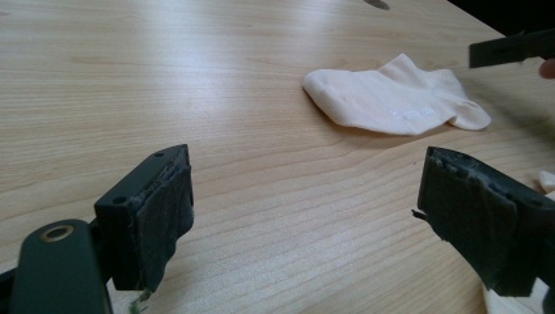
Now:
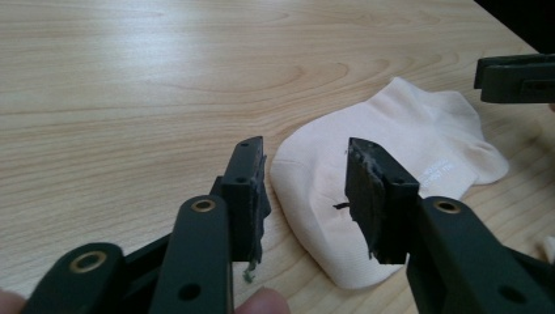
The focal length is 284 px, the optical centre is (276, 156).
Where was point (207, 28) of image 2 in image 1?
[280, 34]
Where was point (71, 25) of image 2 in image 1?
[203, 28]
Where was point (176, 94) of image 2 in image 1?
[266, 66]
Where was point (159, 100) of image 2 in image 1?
[257, 67]
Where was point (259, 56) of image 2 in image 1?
[315, 51]
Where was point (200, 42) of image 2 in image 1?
[277, 41]
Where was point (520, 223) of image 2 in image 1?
[520, 165]
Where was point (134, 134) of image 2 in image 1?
[246, 81]
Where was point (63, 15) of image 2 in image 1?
[198, 23]
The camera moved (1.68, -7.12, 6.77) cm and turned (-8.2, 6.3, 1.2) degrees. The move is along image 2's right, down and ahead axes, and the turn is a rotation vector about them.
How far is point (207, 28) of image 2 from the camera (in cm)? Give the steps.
Same point in image 1: (280, 34)
Lens distortion: small
Corrected for the turn = (280, 34) rotated by (8.2, -6.3, -1.2) degrees = (245, -18)
Disparity in y = -18 − 28 = -46 px
Pixels from centre = -18 − 156 = -174 px
Depth = (focal length × move down − pixels from centre × move ahead) ÷ disparity = (284 × (-7.12) − (-174) × 6.77) ÷ (-46) = (-2022.08 − (-1177.98)) ÷ (-46) = -844.1 ÷ (-46) = 18.4 cm
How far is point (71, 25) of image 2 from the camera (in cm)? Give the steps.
Same point in image 1: (203, 28)
Lens distortion: small
Corrected for the turn = (203, 28) rotated by (8.2, -6.3, -1.2) degrees = (157, -29)
Disparity in x = 157 − 71 = 86 px
Pixels from centre = 157 − 276 = -119 px
Depth = (focal length × move right − pixels from centre × move ahead) ÷ disparity = (284 × 1.68 − (-119) × 6.77) ÷ 86 = (477.12 − (-805.63)) ÷ 86 = 1282.75 ÷ 86 = 14.9 cm
